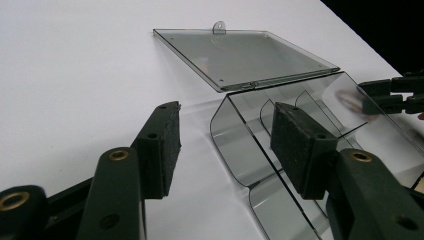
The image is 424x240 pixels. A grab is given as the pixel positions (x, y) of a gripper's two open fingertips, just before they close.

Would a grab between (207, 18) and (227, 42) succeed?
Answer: Yes

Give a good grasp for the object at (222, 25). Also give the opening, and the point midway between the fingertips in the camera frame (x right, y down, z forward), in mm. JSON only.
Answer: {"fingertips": [[212, 22], [224, 37]], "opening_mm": 28, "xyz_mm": [8, -117, 281]}

